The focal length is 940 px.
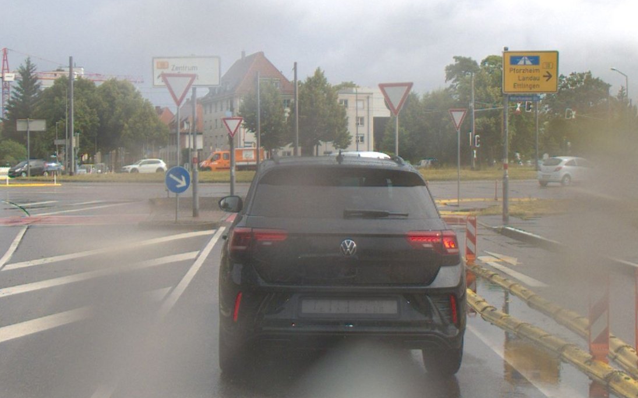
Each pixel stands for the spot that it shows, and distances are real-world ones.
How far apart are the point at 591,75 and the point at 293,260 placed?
67.9 feet

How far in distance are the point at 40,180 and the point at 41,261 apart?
46088 millimetres

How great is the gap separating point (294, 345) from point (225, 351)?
455 millimetres

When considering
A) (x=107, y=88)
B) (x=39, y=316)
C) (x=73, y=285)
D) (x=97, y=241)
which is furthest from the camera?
(x=107, y=88)

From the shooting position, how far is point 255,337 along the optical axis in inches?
246

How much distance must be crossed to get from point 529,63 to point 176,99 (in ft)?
33.2

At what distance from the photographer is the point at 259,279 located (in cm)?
628

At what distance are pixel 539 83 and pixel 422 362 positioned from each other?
20.5 meters

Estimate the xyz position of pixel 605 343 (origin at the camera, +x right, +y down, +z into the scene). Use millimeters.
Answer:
(2206, 1056, 7347)

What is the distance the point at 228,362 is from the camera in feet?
20.3

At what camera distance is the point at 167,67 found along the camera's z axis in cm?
2504

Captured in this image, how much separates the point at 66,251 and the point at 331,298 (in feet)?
37.0

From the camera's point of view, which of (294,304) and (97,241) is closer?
(294,304)

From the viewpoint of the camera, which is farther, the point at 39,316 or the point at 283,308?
the point at 39,316

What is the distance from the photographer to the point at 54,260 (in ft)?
49.3

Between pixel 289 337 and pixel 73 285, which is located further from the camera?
pixel 73 285

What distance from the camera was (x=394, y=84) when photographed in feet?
70.2

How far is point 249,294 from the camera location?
6.28 meters

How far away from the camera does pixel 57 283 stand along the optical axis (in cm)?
1194

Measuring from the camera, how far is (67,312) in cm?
957

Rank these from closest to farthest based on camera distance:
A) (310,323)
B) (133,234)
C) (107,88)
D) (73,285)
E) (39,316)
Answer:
(310,323)
(39,316)
(73,285)
(133,234)
(107,88)

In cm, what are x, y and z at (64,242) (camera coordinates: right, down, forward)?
(-502, 82, 1850)

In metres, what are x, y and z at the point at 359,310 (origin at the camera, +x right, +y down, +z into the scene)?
(0.27, 0.71, 6.31)
